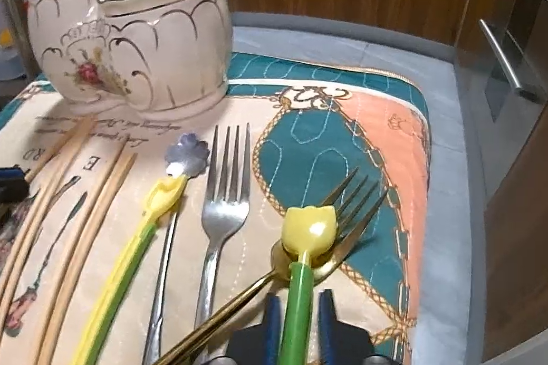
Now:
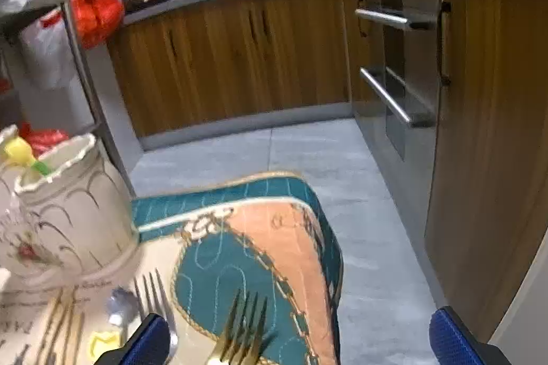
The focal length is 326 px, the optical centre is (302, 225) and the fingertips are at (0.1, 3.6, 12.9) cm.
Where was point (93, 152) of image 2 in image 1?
out of view
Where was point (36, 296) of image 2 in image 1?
[83, 125]
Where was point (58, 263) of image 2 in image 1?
[123, 92]
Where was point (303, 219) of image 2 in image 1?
[420, 131]
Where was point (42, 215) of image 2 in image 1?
[124, 29]
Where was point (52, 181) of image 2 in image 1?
out of view
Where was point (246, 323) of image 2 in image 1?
[350, 211]
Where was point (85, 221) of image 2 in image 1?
[175, 48]
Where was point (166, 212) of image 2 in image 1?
[266, 73]
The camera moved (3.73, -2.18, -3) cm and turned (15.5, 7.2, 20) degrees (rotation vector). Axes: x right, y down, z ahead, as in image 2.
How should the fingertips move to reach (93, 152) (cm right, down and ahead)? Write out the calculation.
Match in image 1: out of view, so can't triangulate
Depth by eye ~ 19.7 cm
Right of the camera ~ -15.2 cm
Down from the camera ~ -5.3 cm
From the fingertips = (right, down, depth) - fingertips = (-15.2, -5.3, 19.7) - (0.1, 3.6, 12.9) = (-15.3, -8.9, 6.8) cm
If I closed now, would that point be between the fingertips? no
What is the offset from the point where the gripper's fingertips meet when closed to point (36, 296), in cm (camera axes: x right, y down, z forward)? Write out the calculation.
Match in image 1: (83, 125)
Lens distortion: too large to triangulate
Depth by eye ~ 21.7 cm
Right of the camera ~ -24.2 cm
Down from the camera ~ 6.5 cm
From the fingertips = (right, down, depth) - fingertips = (-24.2, 6.5, 21.7) - (0.1, 3.6, 12.9) = (-24.3, 2.9, 8.8) cm
If I closed now, would that point be between the fingertips? no
